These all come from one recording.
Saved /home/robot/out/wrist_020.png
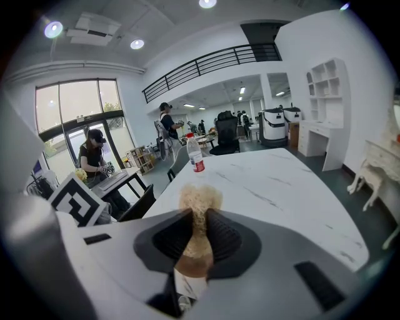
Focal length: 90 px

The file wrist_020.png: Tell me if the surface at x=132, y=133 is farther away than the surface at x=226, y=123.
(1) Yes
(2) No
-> (1)
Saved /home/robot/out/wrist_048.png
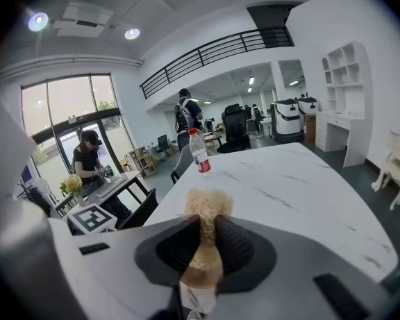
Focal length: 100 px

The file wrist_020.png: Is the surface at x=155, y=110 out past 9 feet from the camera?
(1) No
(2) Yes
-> (2)
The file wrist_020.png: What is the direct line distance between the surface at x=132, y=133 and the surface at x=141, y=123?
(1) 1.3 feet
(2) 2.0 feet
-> (2)
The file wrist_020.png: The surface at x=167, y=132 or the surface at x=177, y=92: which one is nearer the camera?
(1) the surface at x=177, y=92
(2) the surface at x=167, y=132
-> (2)
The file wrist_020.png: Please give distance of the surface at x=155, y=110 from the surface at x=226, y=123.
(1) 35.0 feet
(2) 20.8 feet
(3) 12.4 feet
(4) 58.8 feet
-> (3)
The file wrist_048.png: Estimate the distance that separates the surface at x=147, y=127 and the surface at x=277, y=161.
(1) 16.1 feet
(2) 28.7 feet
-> (1)
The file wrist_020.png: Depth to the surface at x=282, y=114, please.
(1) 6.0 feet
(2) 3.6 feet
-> (1)
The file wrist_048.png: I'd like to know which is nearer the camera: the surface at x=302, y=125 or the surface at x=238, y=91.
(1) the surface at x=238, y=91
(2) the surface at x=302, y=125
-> (2)
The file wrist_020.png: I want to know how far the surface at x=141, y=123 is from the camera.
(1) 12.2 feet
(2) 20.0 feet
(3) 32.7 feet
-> (1)
